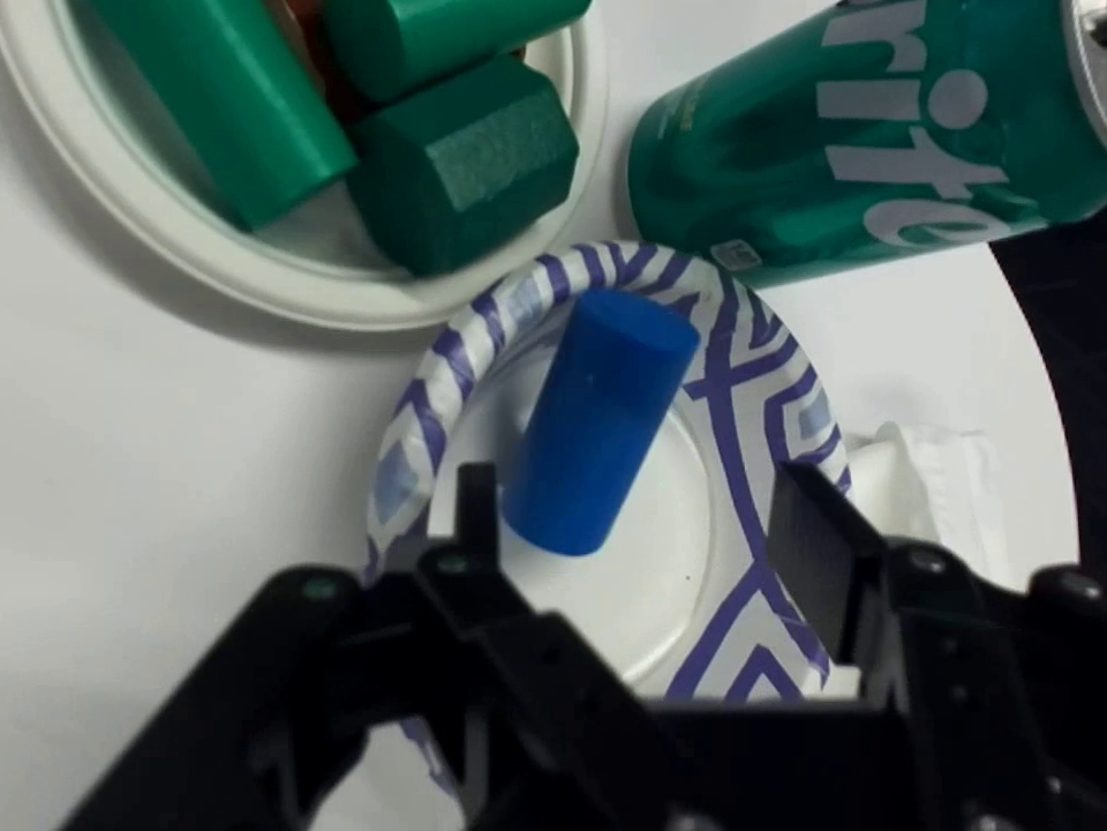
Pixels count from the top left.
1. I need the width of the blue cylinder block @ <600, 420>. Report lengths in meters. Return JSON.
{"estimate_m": 0.029}
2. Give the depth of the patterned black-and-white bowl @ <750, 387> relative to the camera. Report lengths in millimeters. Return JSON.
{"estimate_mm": 241}
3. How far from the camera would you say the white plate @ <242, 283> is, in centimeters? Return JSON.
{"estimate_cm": 18.3}
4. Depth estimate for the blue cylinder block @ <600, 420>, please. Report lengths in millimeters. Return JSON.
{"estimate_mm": 192}
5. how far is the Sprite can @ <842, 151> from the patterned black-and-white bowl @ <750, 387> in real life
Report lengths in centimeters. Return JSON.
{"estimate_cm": 7.3}
